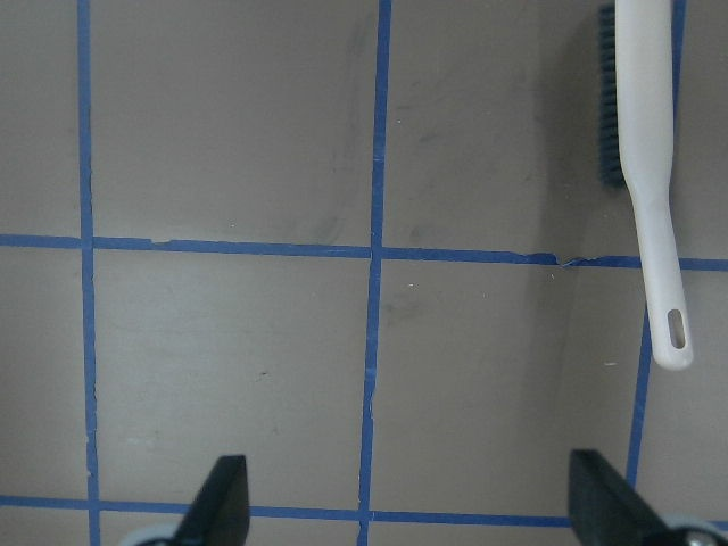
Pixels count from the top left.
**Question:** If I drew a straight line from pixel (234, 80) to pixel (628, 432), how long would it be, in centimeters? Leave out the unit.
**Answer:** 46

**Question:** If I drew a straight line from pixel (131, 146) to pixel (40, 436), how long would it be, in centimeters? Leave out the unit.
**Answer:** 27

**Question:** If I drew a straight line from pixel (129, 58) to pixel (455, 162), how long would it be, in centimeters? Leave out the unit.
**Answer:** 28

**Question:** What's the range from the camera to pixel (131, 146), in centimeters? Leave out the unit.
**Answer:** 44

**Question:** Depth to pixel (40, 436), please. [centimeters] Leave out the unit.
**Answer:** 47

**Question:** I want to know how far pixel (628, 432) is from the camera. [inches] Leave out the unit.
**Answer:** 18

